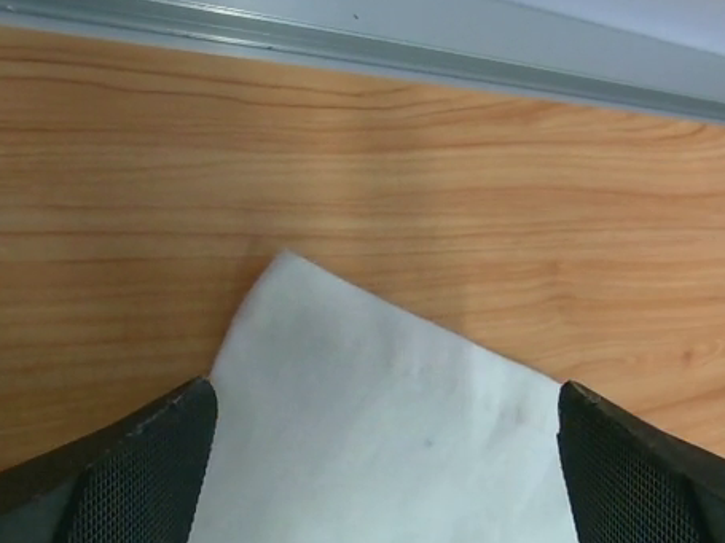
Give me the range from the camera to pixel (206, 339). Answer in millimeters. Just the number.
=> 155
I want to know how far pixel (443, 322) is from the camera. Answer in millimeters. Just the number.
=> 191
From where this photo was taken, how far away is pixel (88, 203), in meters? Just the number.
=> 0.142
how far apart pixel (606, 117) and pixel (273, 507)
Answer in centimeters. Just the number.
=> 17.6
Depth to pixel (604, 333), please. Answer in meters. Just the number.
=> 0.228
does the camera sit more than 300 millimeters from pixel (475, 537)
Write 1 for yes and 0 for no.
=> 0
